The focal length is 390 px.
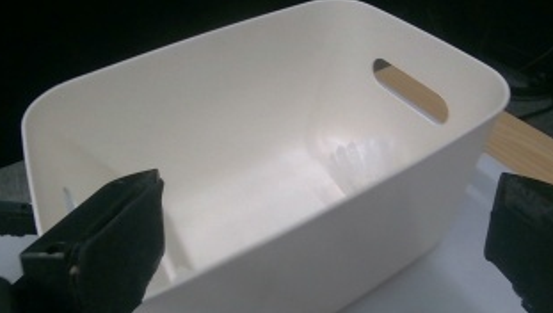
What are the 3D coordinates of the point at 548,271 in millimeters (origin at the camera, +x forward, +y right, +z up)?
(71, 52, -22)

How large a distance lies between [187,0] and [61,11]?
31.8cm

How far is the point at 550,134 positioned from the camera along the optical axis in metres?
1.28

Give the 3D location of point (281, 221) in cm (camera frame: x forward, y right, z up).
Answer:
(34.2, 0.5, -5.8)

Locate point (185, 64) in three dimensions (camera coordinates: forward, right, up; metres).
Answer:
(0.294, -0.068, 0.068)

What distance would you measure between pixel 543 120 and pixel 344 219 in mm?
1478

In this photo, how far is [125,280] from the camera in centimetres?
7.5

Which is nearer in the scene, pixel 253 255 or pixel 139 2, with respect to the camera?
pixel 253 255

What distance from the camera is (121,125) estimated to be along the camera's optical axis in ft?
0.96

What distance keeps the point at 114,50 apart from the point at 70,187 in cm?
94.5

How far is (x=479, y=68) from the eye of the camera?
0.24 m

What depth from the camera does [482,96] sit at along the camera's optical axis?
239 mm

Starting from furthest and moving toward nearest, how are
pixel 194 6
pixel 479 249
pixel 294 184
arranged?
pixel 194 6 → pixel 294 184 → pixel 479 249

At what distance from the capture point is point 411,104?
477 mm

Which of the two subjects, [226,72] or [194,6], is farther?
[194,6]

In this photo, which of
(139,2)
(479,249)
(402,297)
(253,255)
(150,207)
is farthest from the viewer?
(139,2)

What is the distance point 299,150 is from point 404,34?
156 millimetres

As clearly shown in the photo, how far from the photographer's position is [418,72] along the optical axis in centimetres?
28.5

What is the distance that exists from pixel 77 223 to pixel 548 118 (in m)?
1.62

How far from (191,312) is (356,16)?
0.845 ft

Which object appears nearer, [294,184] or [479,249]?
[479,249]

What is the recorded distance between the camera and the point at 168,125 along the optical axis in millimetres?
314

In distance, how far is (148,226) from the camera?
0.274 ft
